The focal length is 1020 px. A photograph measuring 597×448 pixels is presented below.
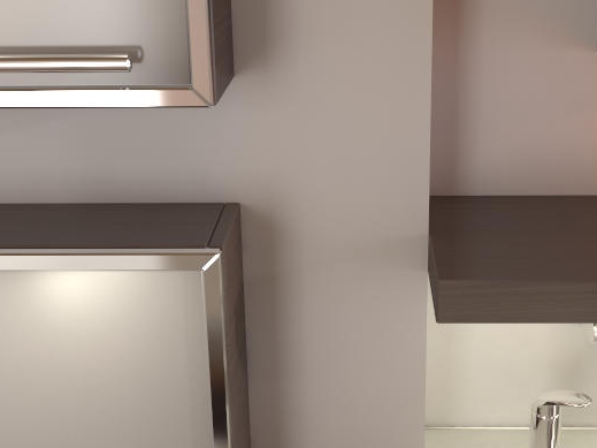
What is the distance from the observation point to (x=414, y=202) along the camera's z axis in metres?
1.21

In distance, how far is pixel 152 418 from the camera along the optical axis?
1143 millimetres

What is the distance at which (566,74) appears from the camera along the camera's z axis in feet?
4.25

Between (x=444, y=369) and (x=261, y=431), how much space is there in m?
0.29

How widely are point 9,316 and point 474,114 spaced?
63 cm

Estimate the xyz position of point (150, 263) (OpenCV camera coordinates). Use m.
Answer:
(-0.15, 0.04, 1.07)

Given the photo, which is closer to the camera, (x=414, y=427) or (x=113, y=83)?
(x=113, y=83)

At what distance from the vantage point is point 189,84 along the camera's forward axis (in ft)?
3.33

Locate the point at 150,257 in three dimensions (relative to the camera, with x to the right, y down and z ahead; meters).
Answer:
(-0.15, 0.03, 1.07)

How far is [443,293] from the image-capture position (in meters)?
1.08

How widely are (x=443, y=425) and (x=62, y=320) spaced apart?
2.03 feet

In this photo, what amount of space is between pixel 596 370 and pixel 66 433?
736 mm

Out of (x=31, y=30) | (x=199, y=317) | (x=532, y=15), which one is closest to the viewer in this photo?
(x=31, y=30)

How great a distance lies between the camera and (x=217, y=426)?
1.13 metres

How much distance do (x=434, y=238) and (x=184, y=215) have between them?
0.29 meters

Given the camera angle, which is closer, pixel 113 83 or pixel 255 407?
pixel 113 83

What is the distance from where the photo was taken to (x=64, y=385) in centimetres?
114

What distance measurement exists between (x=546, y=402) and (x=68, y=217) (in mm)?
631

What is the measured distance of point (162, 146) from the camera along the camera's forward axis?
1.20 meters

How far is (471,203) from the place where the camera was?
1.33 m

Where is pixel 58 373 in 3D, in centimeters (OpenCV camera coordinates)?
(-26, 16, 113)

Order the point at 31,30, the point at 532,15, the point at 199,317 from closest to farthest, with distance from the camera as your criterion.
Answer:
the point at 31,30
the point at 199,317
the point at 532,15

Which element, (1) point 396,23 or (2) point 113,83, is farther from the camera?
(1) point 396,23
